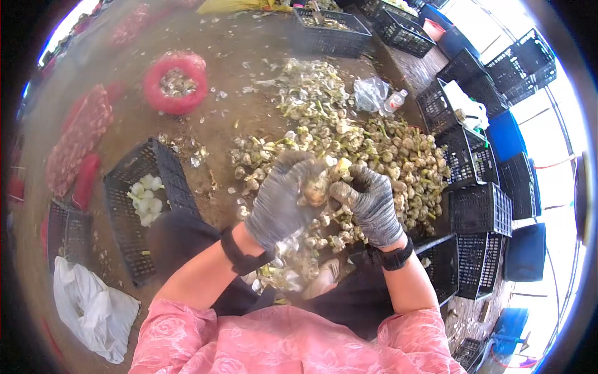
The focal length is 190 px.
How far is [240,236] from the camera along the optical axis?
248mm

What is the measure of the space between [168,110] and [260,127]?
463 millimetres

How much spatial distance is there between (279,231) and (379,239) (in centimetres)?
13.5

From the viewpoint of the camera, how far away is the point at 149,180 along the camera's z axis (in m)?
0.567

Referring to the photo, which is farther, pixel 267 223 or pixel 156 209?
pixel 156 209

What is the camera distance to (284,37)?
85.8 cm

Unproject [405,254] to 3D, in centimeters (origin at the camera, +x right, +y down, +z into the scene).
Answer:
(15.6, 8.4, 23.9)

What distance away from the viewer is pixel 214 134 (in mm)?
720

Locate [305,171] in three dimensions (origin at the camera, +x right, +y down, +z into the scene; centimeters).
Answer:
(0.9, -3.1, 22.9)

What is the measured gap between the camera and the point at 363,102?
2.788ft

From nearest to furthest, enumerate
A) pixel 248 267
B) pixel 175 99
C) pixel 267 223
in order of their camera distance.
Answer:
1. pixel 267 223
2. pixel 248 267
3. pixel 175 99

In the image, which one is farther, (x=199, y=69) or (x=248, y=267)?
(x=199, y=69)

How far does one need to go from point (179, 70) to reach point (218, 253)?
916 millimetres

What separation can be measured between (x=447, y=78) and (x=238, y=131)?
133.1cm

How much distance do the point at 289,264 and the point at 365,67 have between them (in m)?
1.159

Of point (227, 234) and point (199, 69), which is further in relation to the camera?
point (199, 69)

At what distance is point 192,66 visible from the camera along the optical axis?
0.671 m

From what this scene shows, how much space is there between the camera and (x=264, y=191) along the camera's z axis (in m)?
0.242

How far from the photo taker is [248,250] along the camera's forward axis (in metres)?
0.243

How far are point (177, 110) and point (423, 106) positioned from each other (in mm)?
1254

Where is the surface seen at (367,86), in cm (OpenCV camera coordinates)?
(37.3, -58.9, 84.8)

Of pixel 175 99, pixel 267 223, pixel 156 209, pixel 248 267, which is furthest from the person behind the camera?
pixel 175 99

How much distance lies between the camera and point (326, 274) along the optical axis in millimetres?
647
